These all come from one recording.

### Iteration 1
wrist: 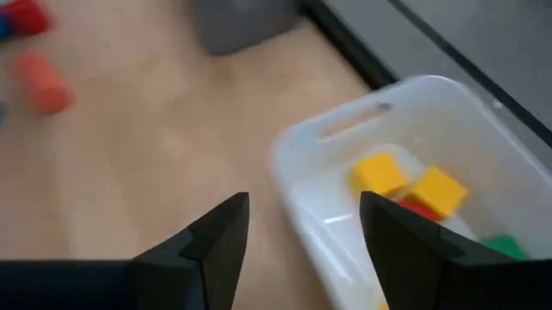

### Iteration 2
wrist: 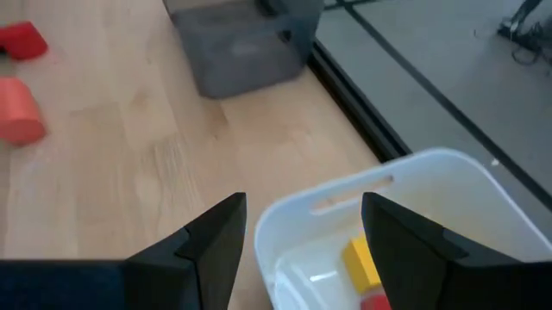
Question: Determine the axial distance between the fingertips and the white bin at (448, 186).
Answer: 0.060 m


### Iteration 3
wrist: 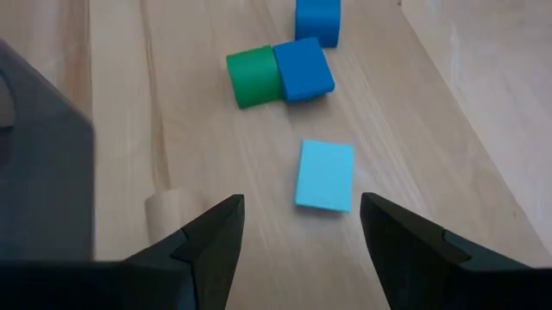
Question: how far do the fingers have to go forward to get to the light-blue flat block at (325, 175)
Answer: 0.038 m

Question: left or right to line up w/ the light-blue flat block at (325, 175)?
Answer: Right


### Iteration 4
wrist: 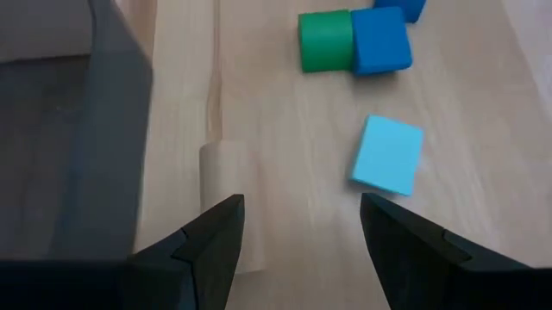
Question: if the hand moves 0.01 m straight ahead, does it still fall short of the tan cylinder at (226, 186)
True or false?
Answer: True

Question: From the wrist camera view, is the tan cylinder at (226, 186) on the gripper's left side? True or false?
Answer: True

